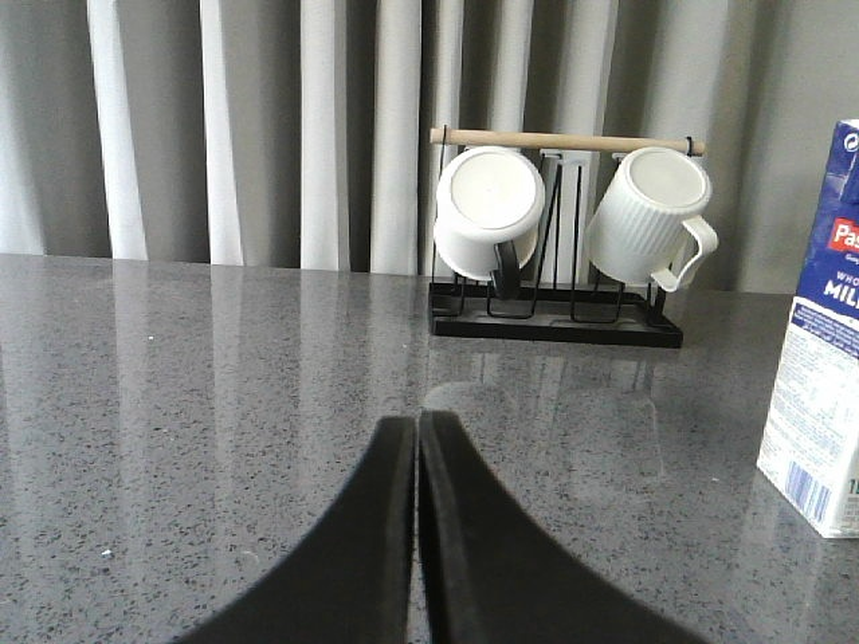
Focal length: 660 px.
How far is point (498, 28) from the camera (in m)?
0.707
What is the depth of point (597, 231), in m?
0.580
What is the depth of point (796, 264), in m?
0.775
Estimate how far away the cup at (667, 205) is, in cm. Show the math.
Real span: about 11.4 cm
Opposite edges: (627, 283), (691, 161)
Span in pixels = sqrt((691 - 627)^2 + (283 - 161)^2) = 138 px
Distance = focal length * real span / span in pixels = 660 * 11.4 / 138 = 54.5 cm
